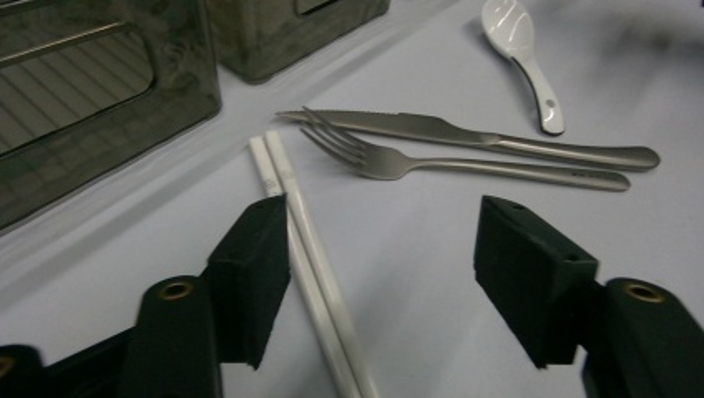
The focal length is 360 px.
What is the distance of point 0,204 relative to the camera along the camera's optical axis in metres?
0.139

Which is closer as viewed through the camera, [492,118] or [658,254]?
[658,254]

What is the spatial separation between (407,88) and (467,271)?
5.09 inches

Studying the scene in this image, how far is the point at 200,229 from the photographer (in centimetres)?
16.1

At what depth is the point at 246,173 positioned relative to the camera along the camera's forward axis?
182 mm

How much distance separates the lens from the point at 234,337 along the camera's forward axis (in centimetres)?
7.0

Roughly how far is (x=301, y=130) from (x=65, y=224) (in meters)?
0.118

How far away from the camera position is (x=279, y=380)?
0.429 feet

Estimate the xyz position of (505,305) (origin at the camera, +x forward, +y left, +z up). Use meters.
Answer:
(0.086, -0.037, -0.026)

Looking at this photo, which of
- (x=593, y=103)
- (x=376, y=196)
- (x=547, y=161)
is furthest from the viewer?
(x=593, y=103)

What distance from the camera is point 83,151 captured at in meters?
0.152

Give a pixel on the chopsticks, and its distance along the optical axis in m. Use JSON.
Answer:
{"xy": [303, 241], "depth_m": 0.164}

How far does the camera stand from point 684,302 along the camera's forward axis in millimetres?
171

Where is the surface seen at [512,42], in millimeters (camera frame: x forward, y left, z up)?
(270, -121, 119)

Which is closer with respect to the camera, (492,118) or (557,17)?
(492,118)

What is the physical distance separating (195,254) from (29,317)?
6.0 centimetres

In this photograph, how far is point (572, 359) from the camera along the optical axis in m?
0.074

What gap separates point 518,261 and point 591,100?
239 mm
